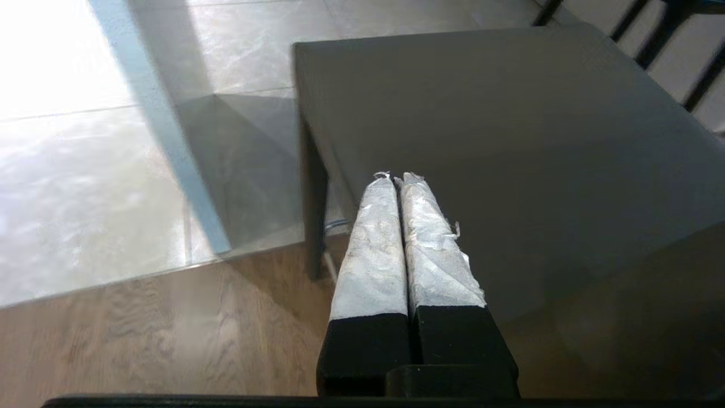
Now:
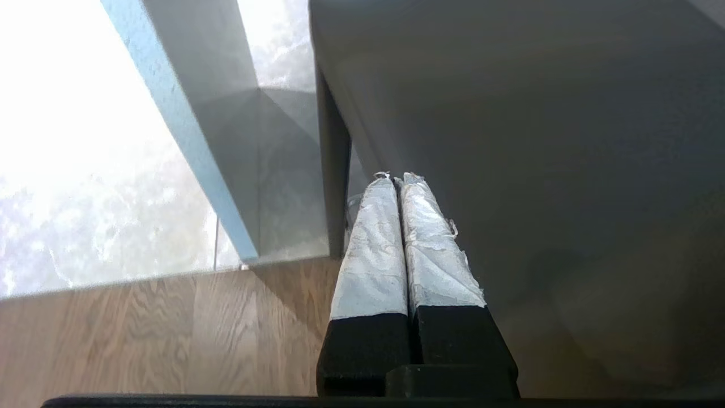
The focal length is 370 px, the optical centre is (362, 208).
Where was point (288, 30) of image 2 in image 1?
[238, 40]
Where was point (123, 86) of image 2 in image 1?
[73, 99]
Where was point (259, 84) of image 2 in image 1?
[215, 90]
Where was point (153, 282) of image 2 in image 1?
[127, 283]
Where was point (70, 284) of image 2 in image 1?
[38, 295]
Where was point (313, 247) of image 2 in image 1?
[284, 237]
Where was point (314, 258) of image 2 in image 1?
[286, 246]
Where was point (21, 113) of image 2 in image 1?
out of view
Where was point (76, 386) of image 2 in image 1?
[57, 391]
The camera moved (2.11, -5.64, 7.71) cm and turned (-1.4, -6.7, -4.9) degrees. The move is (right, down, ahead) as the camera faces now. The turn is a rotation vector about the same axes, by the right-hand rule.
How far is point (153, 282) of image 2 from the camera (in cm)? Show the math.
In image 1: (127, 283)
Lens distortion: small
With the camera's turn undone = (127, 283) rotated by (1.4, 6.7, 4.9) degrees = (180, 252)
Disparity in y = 252 − 282 = -30 px
Pixels from centre = 252 − 208 = 44 px
Depth = (focal length × move down − pixels from centre × move ahead) / disparity = (370 × (-5.64) − 44 × 7.71) / (-30) = (-2086.8 − 339.24) / (-30) = -2426.04 / (-30) = 80.9 cm
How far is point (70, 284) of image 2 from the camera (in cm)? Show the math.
In image 1: (38, 295)
Lens distortion: small
With the camera's turn undone = (38, 295) rotated by (1.4, 6.7, 4.9) degrees = (104, 255)
Disparity in x = 104 − 70 = 34 px
Pixels from centre = 104 − 362 = -258 px
Depth = (focal length × move right − pixels from centre × move ahead) / disparity = (370 × 2.11 − (-258) × 7.71) / 34 = (780.7 − (-1989.18)) / 34 = 2769.88 / 34 = 81.5 cm
